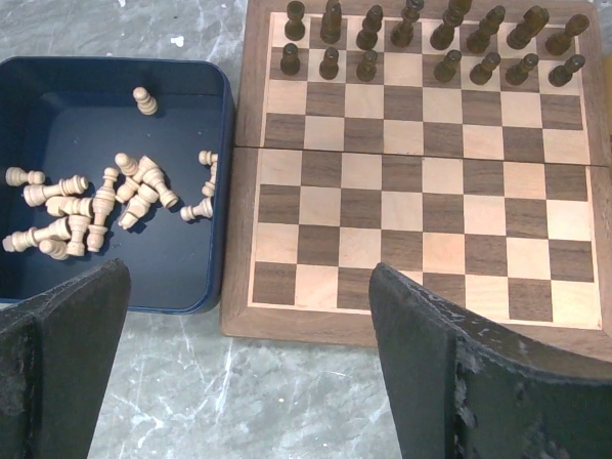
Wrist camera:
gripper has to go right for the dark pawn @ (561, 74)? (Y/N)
Y.
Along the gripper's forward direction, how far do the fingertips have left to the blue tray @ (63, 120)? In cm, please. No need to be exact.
About 22 centimetres.
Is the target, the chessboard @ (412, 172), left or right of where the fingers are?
Right.
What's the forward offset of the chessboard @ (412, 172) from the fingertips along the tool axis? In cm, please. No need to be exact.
About 16 centimetres, forward only.
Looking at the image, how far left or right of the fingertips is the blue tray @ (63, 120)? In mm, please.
Maybe 173 millimetres left.
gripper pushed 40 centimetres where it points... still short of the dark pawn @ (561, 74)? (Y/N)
N.
